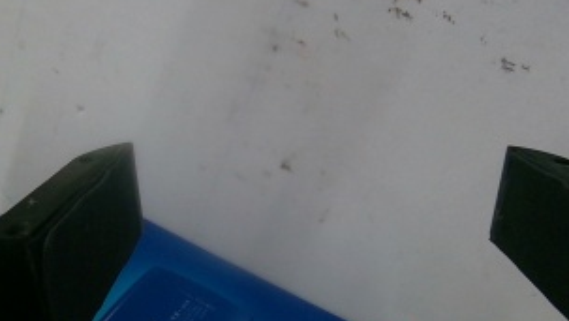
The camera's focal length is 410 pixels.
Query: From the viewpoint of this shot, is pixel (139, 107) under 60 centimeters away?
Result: Yes.
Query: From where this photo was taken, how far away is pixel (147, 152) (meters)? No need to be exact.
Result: About 0.28 meters.
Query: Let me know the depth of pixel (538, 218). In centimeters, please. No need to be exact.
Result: About 8 centimeters.
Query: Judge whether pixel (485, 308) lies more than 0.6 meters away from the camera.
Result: No.
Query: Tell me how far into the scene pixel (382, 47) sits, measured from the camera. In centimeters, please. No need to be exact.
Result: About 24 centimeters.
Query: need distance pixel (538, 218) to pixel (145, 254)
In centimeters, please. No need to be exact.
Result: About 22 centimeters.
